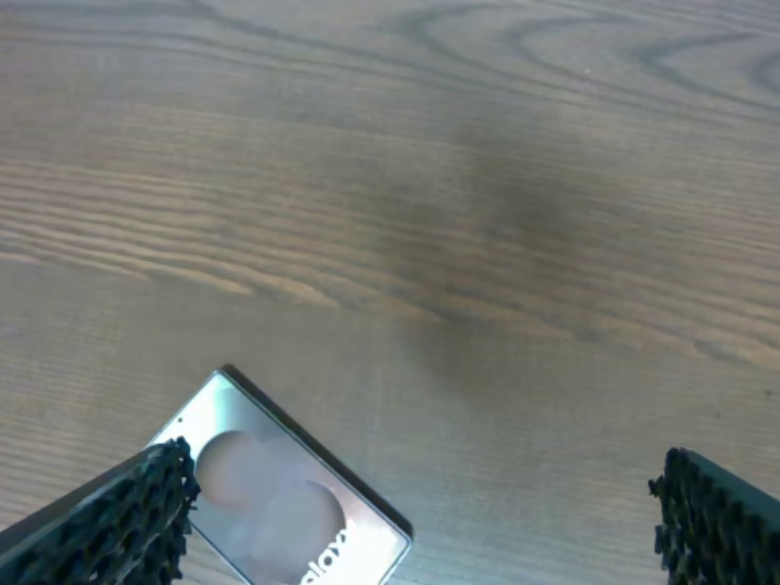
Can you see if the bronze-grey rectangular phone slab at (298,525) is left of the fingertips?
yep
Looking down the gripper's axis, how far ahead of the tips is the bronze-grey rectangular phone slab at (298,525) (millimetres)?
146
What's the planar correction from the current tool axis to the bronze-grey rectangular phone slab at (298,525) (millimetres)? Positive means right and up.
[-82, -186]
